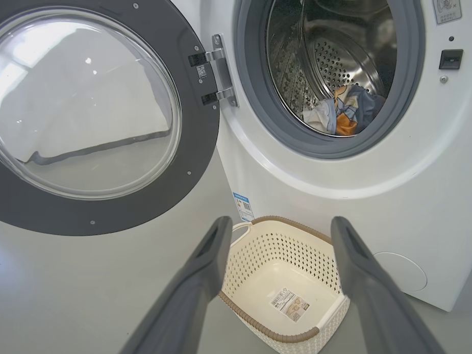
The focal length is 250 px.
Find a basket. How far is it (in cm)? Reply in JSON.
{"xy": [286, 299], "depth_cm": 54.4}
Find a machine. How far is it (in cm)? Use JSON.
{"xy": [104, 87], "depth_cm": 36.3}
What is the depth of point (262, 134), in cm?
52.9
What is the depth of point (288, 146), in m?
0.50
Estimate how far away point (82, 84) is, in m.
0.35
